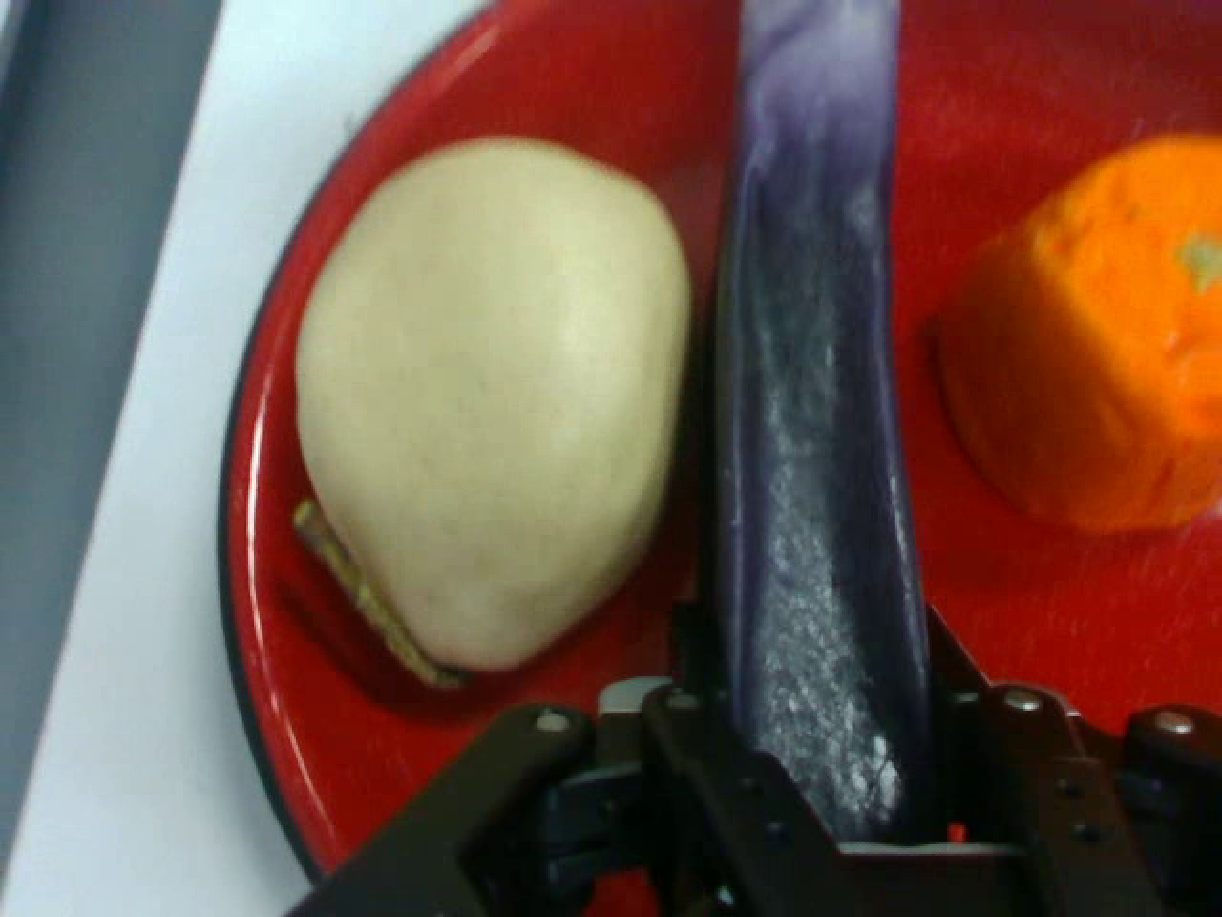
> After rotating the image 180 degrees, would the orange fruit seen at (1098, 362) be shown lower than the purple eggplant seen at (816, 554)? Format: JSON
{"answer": "yes"}
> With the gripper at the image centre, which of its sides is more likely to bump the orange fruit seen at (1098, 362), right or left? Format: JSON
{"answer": "right"}
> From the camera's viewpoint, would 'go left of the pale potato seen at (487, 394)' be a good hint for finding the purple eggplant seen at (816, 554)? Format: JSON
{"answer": "no"}
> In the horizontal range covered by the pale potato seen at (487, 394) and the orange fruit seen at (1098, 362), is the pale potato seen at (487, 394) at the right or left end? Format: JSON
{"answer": "left"}
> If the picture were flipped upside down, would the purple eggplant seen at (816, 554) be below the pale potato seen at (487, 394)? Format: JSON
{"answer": "no"}
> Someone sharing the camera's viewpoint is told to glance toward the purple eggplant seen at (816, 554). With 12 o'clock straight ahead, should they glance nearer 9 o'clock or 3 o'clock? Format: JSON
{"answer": "3 o'clock"}
